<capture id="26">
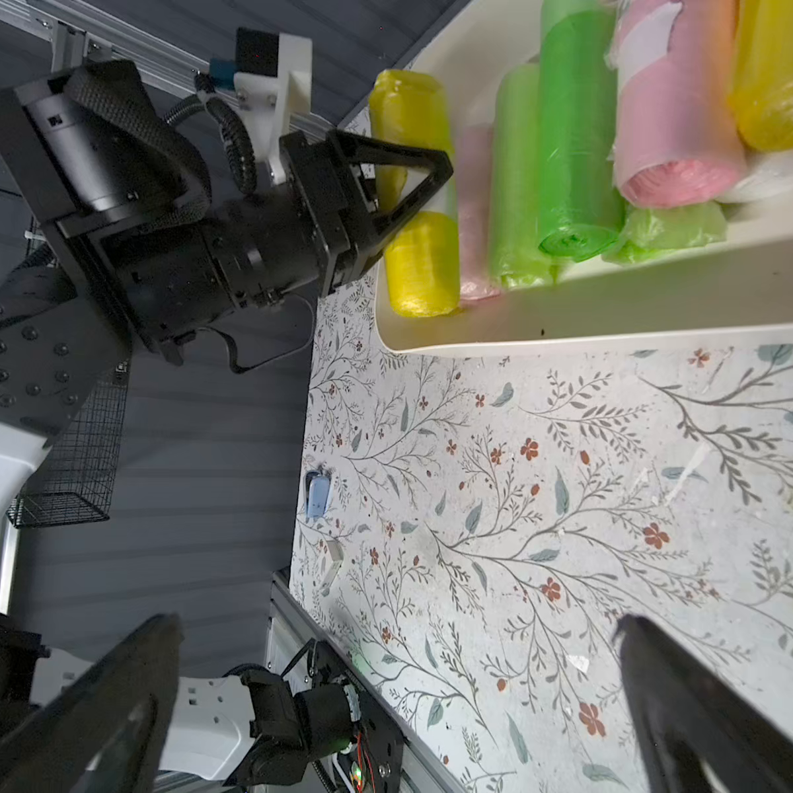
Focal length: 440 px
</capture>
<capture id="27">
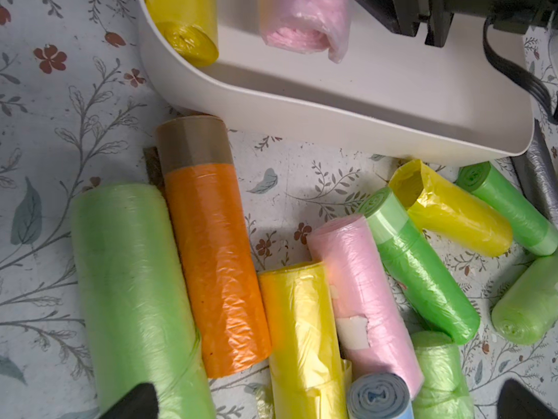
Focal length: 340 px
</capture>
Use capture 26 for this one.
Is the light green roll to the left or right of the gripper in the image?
right

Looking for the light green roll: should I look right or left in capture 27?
left

